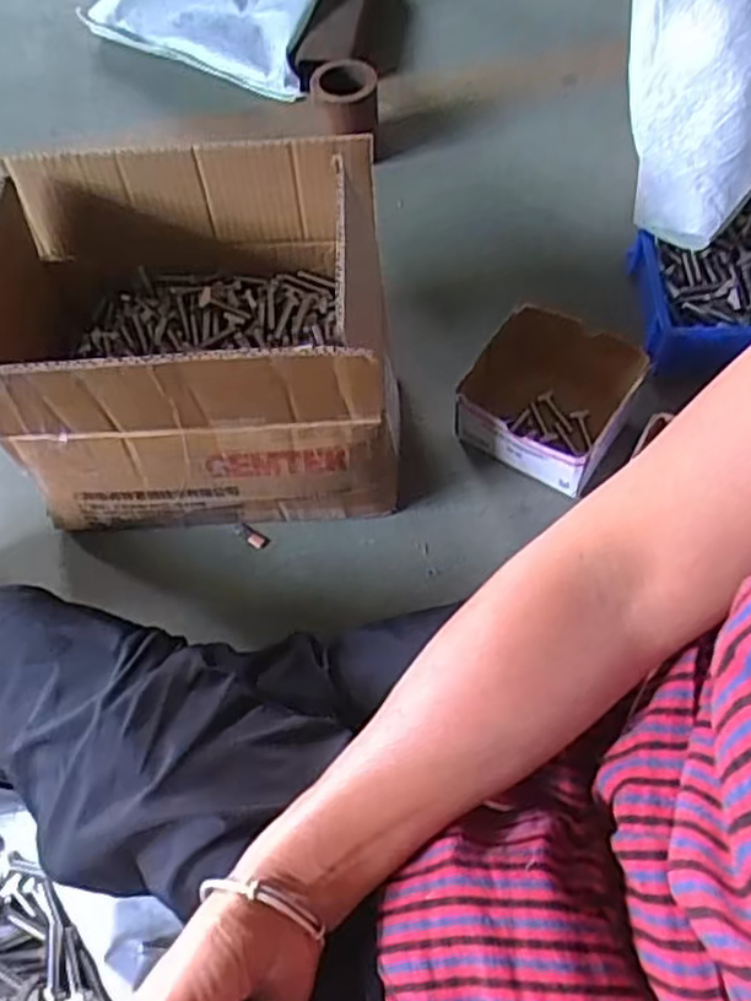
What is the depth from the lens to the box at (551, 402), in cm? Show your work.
Opposite edges: (579, 321), (507, 466)
Actual size across the view ≈ 16.4 cm
Size in pixels = √((579 − 507)² + (466 − 321)²) = 162 px
Focal length ≈ 800 px
Depth = focal length × actual size / size in pixels = 800 × 16.4 / 162 = 81.0 cm
